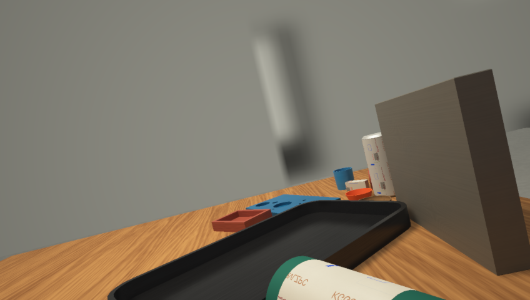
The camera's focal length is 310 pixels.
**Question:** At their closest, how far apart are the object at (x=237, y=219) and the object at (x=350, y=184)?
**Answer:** 20.1 cm

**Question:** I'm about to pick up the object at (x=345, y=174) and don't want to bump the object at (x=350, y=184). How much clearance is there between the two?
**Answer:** 0.5 cm

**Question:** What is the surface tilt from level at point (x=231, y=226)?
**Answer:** 90 degrees

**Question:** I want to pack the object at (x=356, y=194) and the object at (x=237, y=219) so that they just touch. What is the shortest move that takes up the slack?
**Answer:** 15.6 cm

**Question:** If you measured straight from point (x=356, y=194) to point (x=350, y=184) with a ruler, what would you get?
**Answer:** 6.4 cm

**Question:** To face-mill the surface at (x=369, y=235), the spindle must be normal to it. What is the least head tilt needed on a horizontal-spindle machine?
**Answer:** 1 degree

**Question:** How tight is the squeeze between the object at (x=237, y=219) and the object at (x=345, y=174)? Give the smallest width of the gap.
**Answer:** 20.6 cm

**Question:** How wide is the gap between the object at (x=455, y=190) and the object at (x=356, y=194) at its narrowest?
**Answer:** 11.6 cm

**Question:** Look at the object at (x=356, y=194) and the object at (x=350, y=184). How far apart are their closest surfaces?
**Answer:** 4.0 cm

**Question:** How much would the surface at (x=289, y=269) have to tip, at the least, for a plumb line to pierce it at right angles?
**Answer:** 18 degrees

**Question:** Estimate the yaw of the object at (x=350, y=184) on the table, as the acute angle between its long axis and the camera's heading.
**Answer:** 43 degrees

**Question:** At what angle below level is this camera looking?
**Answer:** 2 degrees

